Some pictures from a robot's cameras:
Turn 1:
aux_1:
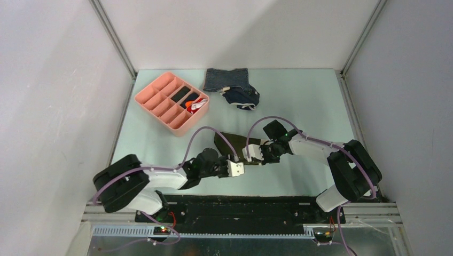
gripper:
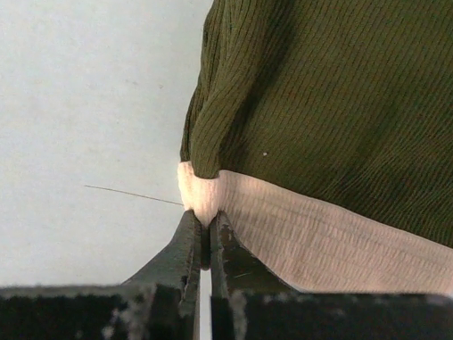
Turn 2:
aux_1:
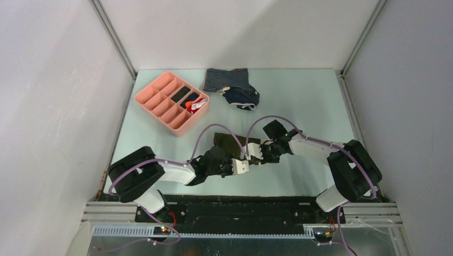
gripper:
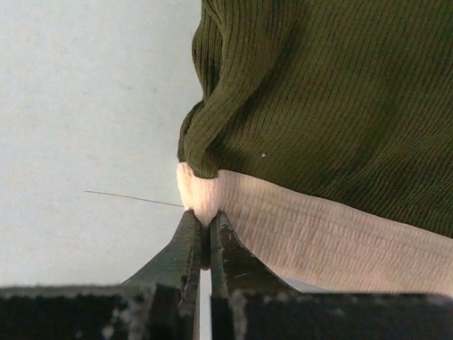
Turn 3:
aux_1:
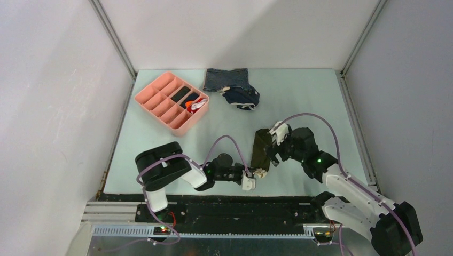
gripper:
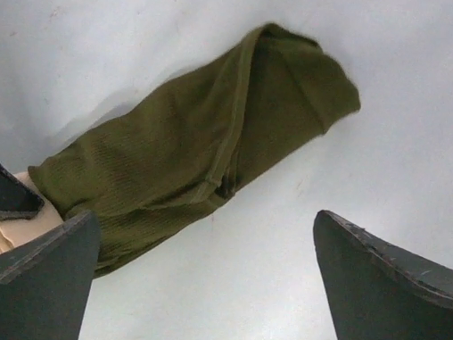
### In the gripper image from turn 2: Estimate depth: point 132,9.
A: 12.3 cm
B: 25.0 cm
A: 12.3 cm

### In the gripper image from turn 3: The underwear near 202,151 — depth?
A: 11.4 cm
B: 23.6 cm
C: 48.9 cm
B: 23.6 cm

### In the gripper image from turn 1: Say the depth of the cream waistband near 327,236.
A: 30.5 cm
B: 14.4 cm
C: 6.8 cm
B: 14.4 cm

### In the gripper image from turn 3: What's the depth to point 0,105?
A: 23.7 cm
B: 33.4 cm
A: 23.7 cm

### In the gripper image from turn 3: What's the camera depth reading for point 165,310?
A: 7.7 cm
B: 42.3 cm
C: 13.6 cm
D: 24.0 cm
D: 24.0 cm

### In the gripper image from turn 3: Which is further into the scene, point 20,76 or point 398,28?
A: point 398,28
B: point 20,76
A: point 398,28

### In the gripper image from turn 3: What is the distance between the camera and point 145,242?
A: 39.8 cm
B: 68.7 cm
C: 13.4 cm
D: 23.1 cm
D: 23.1 cm

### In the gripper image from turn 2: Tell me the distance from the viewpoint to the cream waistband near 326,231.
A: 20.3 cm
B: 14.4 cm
B: 14.4 cm

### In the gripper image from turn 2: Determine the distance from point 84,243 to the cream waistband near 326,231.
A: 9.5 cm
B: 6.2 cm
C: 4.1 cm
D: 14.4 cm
A: 9.5 cm

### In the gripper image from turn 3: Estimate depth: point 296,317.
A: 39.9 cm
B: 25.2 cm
B: 25.2 cm

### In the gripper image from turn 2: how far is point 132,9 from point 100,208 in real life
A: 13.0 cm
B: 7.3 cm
B: 7.3 cm

